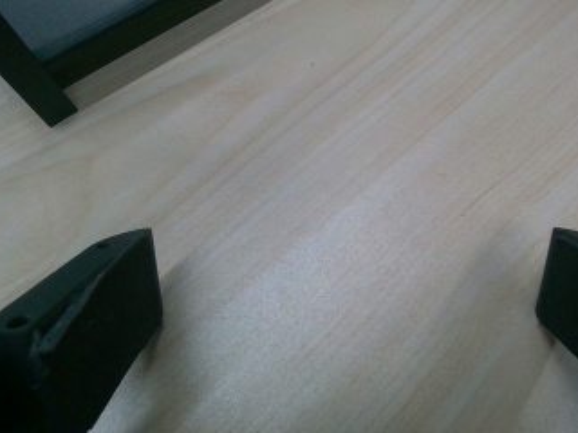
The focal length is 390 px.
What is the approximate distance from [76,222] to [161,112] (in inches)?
2.22

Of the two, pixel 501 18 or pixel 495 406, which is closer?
pixel 495 406

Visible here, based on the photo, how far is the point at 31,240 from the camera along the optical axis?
0.12 m

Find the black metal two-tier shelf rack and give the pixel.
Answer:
(18, 62)

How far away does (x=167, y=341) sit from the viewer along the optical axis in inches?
3.76

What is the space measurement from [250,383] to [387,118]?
0.11 m

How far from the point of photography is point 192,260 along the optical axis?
0.11 meters

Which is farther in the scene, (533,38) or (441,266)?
(533,38)

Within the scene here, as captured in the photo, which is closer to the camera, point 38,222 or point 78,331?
point 78,331

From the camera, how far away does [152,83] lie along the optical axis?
0.16 metres

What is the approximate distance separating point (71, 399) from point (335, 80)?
139mm

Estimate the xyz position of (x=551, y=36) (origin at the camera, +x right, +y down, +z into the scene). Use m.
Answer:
(0.116, -0.079, 0.166)

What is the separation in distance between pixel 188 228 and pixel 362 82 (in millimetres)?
94

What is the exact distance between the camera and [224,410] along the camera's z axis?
106mm

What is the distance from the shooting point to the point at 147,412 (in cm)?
8.9

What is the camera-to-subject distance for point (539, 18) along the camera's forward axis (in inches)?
6.73

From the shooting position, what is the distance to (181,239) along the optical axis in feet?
0.38

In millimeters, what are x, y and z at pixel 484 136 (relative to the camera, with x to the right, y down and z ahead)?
(74, -30, 144)
